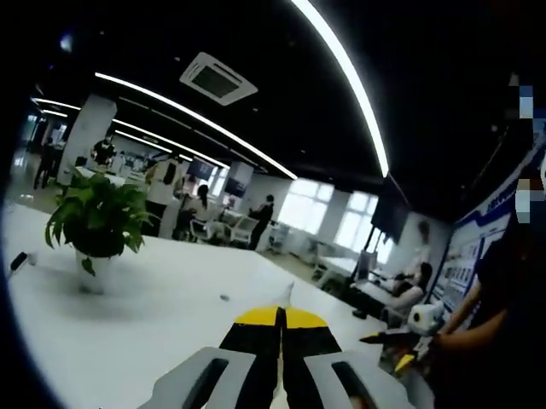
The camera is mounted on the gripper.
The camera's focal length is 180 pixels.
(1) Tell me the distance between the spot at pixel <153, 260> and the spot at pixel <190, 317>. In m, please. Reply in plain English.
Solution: The distance is about 0.36 m.
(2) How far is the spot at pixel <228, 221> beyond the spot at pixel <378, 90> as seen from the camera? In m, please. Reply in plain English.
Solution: Around 2.36 m deeper.
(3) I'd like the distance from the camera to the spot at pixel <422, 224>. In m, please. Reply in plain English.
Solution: 3.57 m or so.
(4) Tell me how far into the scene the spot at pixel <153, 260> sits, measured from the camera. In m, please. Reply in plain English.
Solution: Close to 0.62 m.
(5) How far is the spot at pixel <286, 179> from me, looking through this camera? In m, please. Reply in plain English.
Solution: 6.09 m or so.
